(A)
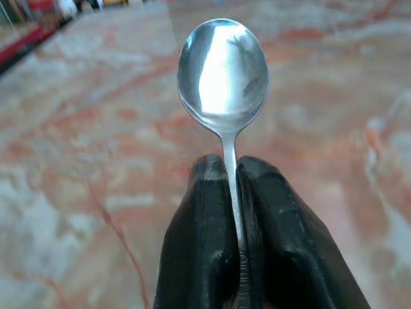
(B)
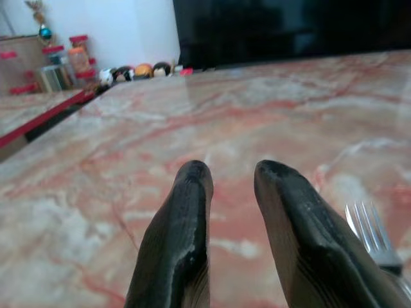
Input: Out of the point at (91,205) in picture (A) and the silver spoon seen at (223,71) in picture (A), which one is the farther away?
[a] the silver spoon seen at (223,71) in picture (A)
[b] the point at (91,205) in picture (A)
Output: [b]
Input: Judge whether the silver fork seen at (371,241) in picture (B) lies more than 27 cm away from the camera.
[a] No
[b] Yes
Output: [a]
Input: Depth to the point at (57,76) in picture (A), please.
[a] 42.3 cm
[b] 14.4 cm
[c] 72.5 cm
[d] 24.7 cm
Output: [a]
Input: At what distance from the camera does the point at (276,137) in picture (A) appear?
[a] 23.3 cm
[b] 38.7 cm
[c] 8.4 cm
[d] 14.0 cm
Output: [a]
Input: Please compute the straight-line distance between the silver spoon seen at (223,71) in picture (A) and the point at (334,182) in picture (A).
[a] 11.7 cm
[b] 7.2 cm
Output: [a]
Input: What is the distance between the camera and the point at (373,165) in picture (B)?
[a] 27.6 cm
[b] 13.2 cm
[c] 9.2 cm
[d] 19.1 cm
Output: [a]
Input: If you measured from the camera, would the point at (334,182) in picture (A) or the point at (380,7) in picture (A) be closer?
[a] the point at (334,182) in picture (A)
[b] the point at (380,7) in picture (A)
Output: [a]
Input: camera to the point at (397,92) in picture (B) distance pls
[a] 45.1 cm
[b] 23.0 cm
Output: [a]
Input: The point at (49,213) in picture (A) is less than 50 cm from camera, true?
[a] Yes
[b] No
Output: [a]
